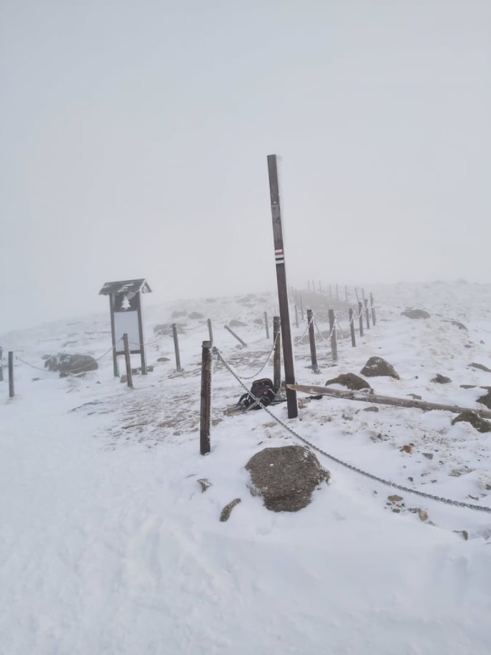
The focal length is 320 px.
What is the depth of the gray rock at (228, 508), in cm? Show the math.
Endpoints: (237, 497), (220, 522)
True span ≈ 29.6 cm
Span in the image = √((237 - 220)² + (522 - 497)²) = 30 px
Depth = focal length × true span / span in the image = 320 × 29.6 / 30 = 315.7 cm
